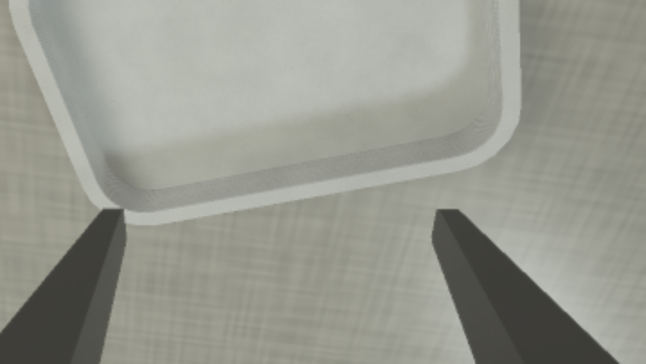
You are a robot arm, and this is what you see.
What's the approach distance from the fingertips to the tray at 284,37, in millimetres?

135

